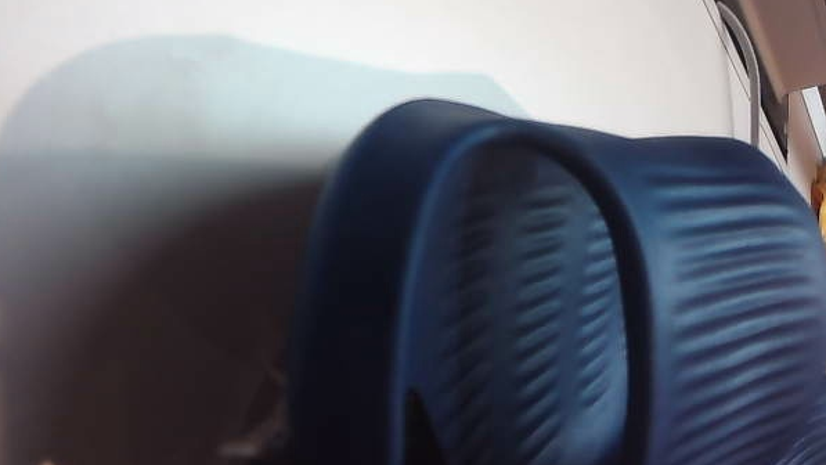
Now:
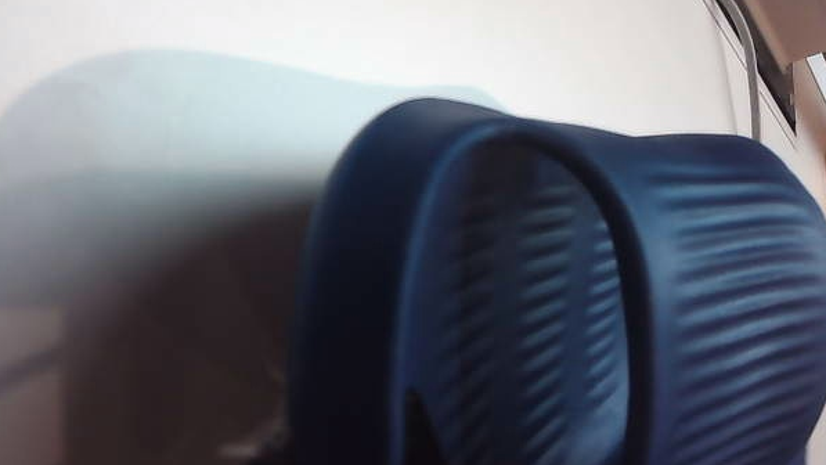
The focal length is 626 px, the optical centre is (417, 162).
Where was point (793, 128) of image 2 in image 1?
[785, 155]
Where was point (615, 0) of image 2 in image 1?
[640, 21]
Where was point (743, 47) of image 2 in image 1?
[747, 75]
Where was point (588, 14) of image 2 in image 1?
[617, 33]
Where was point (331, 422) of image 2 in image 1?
on the gripper
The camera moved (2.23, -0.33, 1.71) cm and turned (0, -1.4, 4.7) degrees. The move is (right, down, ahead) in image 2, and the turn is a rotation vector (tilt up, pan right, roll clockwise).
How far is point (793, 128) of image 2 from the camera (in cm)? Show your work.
In image 1: (785, 155)
Lens distortion: small
Corrected for the turn = (785, 155) rotated by (0, 1.4, -4.7) degrees = (804, 124)
Shift in x = 804 - 793 = 11 px
Pixels from centre = 804 - 417 = 387 px
Depth = (focal length × move right - pixels from centre × move ahead) / shift = (626 × 2.23 - 387 × 1.71) / 11 = (1395.98 - 661.77) / 11 = 734.21 / 11 = 66.7 cm
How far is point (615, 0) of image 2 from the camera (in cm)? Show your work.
In image 1: (640, 21)
Lens distortion: small
Corrected for the turn = (640, 21) rotated by (0, 1.4, -4.7) degrees = (645, 1)
Shift in x = 645 - 615 = 30 px
Pixels from centre = 645 - 417 = 228 px
Depth = (focal length × move right - pixels from centre × move ahead) / shift = (626 × 2.23 - 228 × 1.71) / 30 = (1395.98 - 389.88) / 30 = 1006.1 / 30 = 33.5 cm
